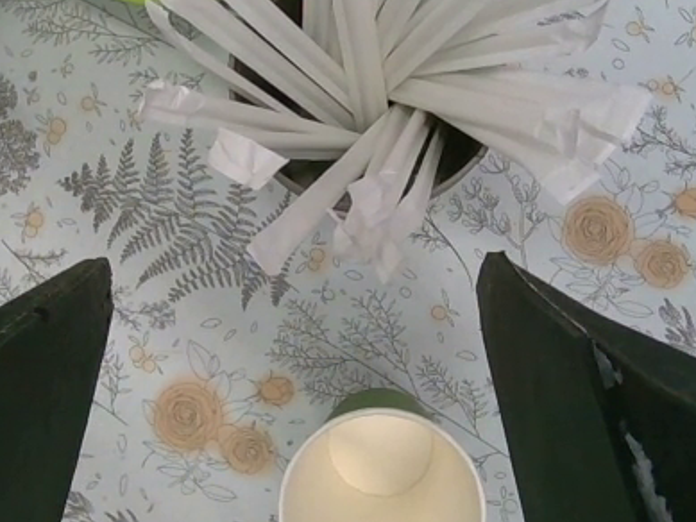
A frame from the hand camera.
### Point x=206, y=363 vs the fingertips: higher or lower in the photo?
In the photo, point x=206, y=363 appears lower than the fingertips.

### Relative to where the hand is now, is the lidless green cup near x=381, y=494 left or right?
For the lidless green cup near x=381, y=494, it's right.

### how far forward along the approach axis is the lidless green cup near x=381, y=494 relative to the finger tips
30 mm along the approach axis.

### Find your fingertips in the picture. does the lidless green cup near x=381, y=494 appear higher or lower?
The lidless green cup near x=381, y=494 is lower in the picture.

